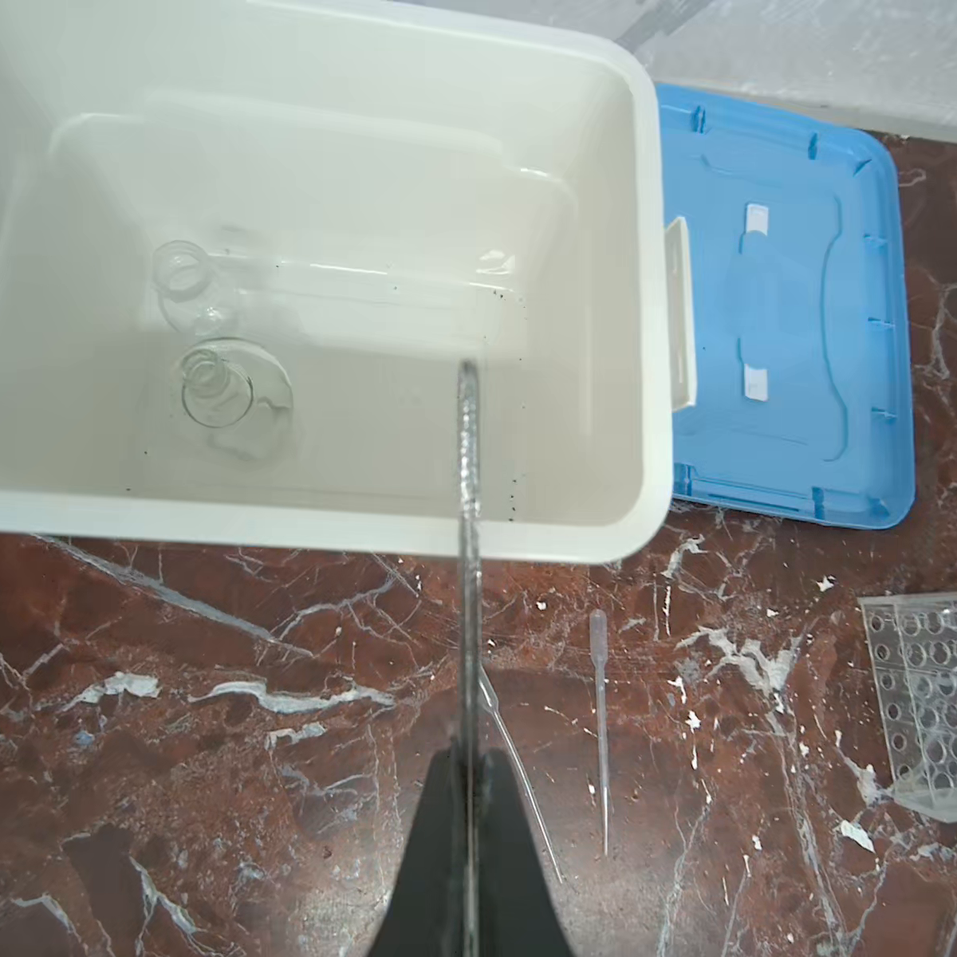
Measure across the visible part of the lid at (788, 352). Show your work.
Actual size: about 33.7 cm
Opposite edges: (779, 110), (795, 517)
Size in the image = sqrt((795 - 779)^2 + (517 - 110)^2) = 407 px
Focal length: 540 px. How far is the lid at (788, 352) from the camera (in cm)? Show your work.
Depth = focal length * actual size / size in the image = 540 * 33.7 / 407 = 44.7 cm
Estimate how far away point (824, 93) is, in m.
0.515
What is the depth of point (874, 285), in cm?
45.7
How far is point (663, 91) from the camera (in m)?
0.453
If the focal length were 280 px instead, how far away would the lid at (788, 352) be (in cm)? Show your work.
Depth = focal length * actual size / size in the image = 280 * 33.7 / 407 = 23.2 cm
